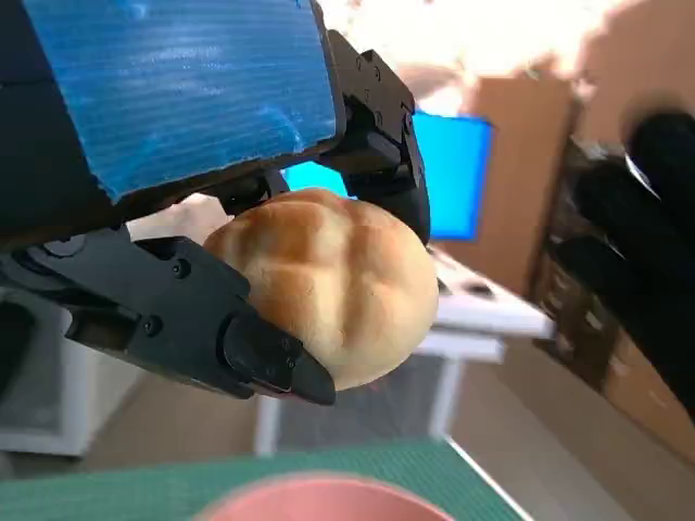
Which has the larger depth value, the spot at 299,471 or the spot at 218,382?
Measured from the camera, the farther of the spot at 299,471 and the spot at 218,382 is the spot at 299,471.
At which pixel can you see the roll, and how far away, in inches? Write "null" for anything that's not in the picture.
331,284, 4.9 inches
